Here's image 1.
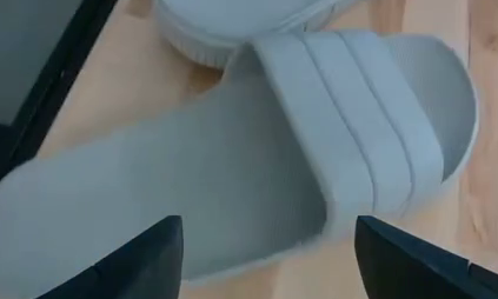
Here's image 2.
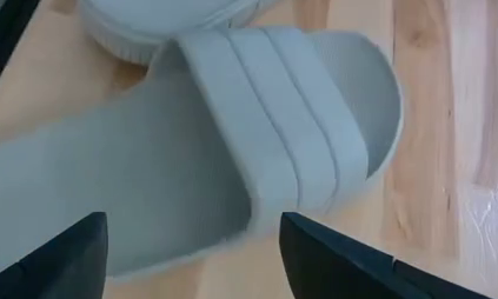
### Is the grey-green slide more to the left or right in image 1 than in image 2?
right

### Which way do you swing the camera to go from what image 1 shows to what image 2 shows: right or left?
right

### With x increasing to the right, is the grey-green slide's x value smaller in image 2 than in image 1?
yes

